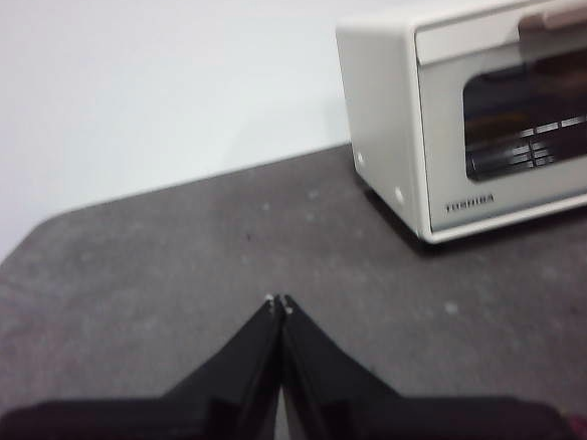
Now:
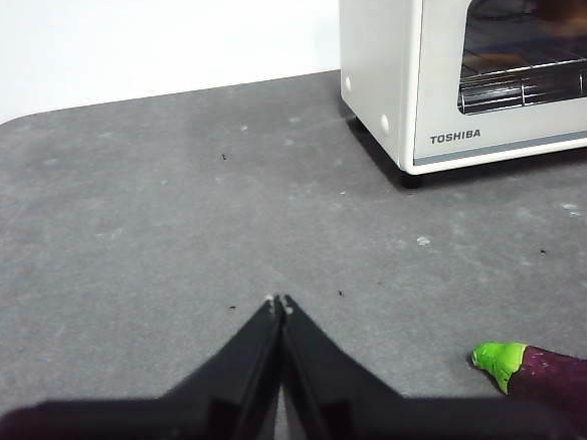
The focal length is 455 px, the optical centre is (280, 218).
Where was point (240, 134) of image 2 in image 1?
[263, 213]
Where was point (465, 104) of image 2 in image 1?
[476, 170]
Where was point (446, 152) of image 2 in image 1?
[463, 217]
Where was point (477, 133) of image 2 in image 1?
[491, 198]
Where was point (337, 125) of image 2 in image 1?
[354, 197]
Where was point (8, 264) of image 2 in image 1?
[51, 362]
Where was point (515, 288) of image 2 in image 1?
[550, 352]
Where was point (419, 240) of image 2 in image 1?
[447, 308]
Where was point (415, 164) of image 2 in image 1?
[433, 231]
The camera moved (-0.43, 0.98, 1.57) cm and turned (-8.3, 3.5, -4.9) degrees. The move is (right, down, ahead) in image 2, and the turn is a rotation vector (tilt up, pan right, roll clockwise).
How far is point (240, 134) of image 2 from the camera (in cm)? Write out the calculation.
Match in image 1: (263, 213)
Lens distortion: small
With the camera's turn undone = (263, 213) rotated by (8.3, -3.5, 4.9) degrees = (238, 144)
Shift in y = 144 - 134 = 10 px
Pixels from centre = 144 - 218 = -74 px
Depth = (focal length * move down - pixels from centre * move ahead) / shift = (455 * 0.98 - (-74) * 1.57) / 10 = (445.9 - (-116.18)) / 10 = 562.08 / 10 = 56.2 cm
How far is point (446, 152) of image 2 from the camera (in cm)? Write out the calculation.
Match in image 1: (463, 217)
Lens distortion: small
With the camera's turn undone = (463, 217) rotated by (8.3, -3.5, 4.9) degrees = (435, 166)
Shift in y = 166 - 152 = 14 px
Pixels from centre = 166 - 218 = -52 px
Depth = (focal length * move down - pixels from centre * move ahead) / shift = (455 * 0.98 - (-52) * 1.57) / 14 = (445.9 - (-81.64)) / 14 = 527.54 / 14 = 37.7 cm
